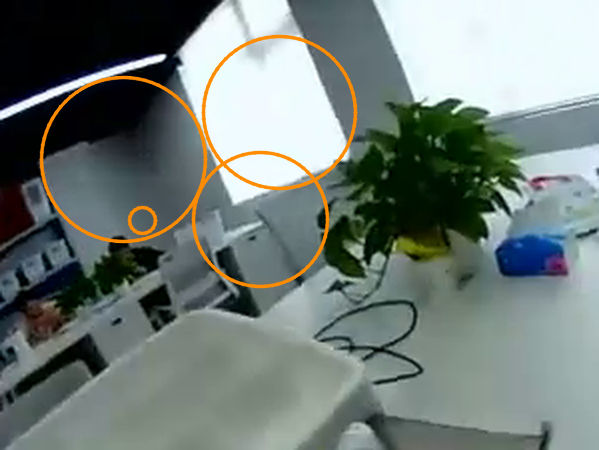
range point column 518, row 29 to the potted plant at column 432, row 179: 1.67 m.
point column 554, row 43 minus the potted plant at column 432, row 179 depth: 0.98 m.
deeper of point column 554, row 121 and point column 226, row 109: Point column 226, row 109.
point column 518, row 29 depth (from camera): 1.78 m.
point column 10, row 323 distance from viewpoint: 3.74 m.
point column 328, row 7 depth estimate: 2.43 m.
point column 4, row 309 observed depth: 3.73 m.
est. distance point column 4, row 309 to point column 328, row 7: 4.24 m.
